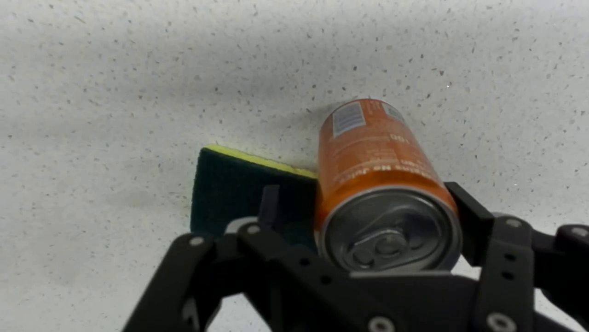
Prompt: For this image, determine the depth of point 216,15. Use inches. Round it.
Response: 8 inches.

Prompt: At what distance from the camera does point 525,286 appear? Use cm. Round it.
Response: 8 centimeters.

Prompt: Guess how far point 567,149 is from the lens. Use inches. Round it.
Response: 9 inches.

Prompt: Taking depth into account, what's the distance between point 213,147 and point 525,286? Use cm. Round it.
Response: 18 centimeters.

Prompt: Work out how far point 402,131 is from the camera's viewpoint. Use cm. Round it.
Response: 17 centimeters.

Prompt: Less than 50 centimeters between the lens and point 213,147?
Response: Yes.

